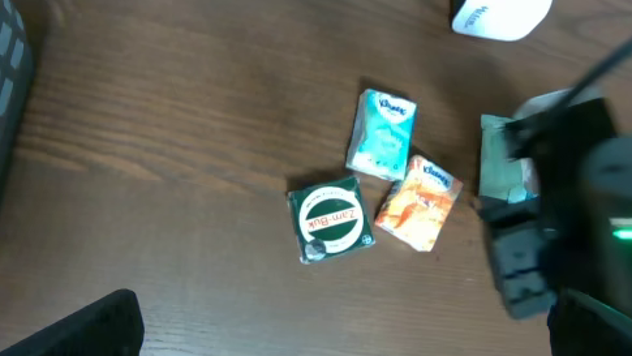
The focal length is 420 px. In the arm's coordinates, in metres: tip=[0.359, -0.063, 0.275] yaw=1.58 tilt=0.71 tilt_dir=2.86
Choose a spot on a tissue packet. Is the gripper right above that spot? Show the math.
Tissue packet: pixel (383, 125)
Going straight down, the gripper lands at: (260, 273)
Offset right in the image ~ 0.099 m
Offset up in the image ~ 0.130 m
Image right, in the arm's axes = (cos(yaw), sin(yaw)) = (cos(1.58), sin(1.58)) = (-0.009, 1.000)
Image up, in the arm's axes = (-sin(yaw), cos(yaw)) = (-1.000, -0.009)
Move = offset right * image right + offset up * image up = 0.099 * (-0.009, 1.000) + 0.130 * (-1.000, -0.009) = (-0.131, 0.098) m
Goal = tip + move = (0.359, -0.063) + (-0.131, 0.098) = (0.228, 0.035) m
Length of the move = sqrt((-0.131)**2 + 0.098**2) = 0.164 m
Lined up (within 0.02 m)? 0.164 >= 0.02, so no
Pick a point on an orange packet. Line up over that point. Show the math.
Orange packet: pixel (412, 215)
Going straight down, the gripper lands at: (260, 273)
Offset right in the image ~ 0.127 m
Offset up in the image ~ 0.052 m
Image right, in the arm's axes = (cos(yaw), sin(yaw)) = (cos(1.58), sin(1.58)) = (-0.009, 1.000)
Image up, in the arm's axes = (-sin(yaw), cos(yaw)) = (-1.000, -0.009)
Move = offset right * image right + offset up * image up = 0.127 * (-0.009, 1.000) + 0.052 * (-1.000, -0.009) = (-0.053, 0.127) m
Goal = tip + move = (0.359, -0.063) + (-0.053, 0.127) = (0.306, 0.064) m
Length of the move = sqrt((-0.053)**2 + 0.127**2) = 0.138 m
Lined up before the move (within 0.02 m)? 0.138 >= 0.02, so no
